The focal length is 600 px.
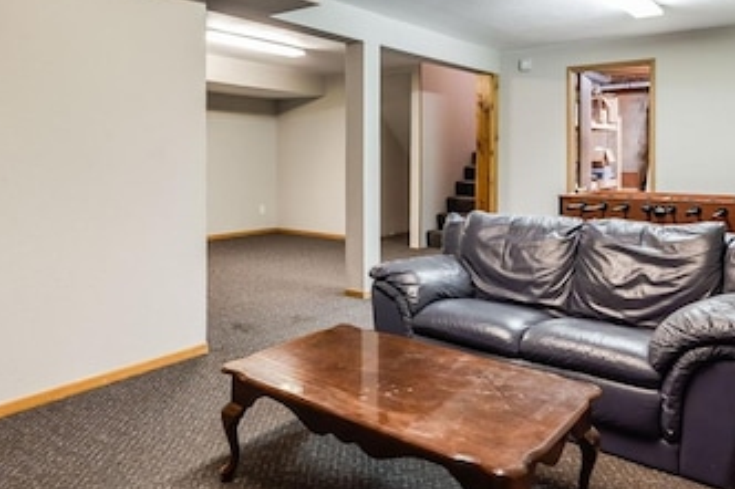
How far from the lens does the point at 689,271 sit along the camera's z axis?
2.78 metres

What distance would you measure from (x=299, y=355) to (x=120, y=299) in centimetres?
141

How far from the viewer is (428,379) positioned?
2168 mm

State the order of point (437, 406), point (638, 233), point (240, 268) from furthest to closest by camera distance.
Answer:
point (240, 268) → point (638, 233) → point (437, 406)

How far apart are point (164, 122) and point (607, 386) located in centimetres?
262

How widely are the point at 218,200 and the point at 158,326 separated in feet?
15.8

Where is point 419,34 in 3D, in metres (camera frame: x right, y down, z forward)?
(0.49, -1.97, 5.32)

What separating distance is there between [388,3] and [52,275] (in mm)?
3035

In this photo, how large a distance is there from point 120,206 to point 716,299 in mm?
2886

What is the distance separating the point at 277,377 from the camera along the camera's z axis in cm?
222

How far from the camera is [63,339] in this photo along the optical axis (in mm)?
3137

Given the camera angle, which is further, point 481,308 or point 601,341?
point 481,308

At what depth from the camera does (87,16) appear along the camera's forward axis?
2.97 meters

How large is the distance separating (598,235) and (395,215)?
5701mm

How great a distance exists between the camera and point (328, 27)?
4.37 metres

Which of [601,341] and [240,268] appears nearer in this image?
[601,341]

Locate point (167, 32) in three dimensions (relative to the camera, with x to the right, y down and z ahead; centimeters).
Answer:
(-114, -122, 331)

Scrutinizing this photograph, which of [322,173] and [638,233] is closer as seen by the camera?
[638,233]

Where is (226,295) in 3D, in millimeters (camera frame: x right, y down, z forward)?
(-1183, 395, 5238)

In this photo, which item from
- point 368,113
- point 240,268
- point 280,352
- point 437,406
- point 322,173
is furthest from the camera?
point 322,173

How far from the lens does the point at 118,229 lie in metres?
3.28

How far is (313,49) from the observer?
20.8 ft

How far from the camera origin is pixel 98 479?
241 cm
